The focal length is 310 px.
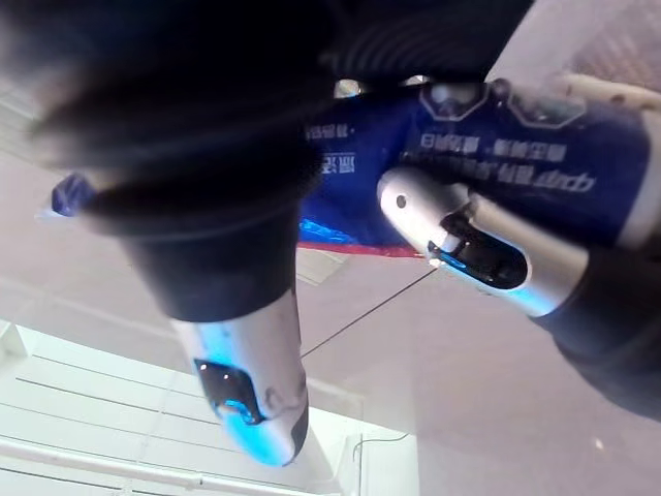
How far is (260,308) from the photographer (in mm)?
72

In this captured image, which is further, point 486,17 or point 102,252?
point 102,252

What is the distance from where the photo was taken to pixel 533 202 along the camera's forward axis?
0.327ft

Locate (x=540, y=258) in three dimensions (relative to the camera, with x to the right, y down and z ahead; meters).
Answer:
(0.064, 0.000, 0.091)

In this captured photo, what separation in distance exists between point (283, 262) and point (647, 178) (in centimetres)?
10.4

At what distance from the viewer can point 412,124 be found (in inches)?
4.15

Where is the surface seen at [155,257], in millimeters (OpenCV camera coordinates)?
(-32, 0, 61)

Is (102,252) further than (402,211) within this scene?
Yes

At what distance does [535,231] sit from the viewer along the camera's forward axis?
0.092m

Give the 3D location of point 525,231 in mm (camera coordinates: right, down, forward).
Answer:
(60, -8, 93)

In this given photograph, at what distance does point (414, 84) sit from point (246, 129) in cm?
7.0

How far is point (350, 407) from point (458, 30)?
1.148 m

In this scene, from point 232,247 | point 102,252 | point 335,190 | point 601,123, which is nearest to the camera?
point 232,247

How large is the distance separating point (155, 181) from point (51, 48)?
0.071 feet

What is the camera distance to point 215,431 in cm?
128.7

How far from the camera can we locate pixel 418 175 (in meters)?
0.106

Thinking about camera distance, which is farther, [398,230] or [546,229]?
[398,230]

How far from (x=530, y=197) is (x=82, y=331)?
102.7 centimetres

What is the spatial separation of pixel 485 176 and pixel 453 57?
42 millimetres

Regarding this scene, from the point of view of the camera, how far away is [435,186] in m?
0.103

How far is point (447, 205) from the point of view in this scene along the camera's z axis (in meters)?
0.100

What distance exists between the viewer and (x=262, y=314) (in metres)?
0.073

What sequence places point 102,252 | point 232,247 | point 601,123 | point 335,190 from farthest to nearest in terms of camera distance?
1. point 102,252
2. point 335,190
3. point 601,123
4. point 232,247
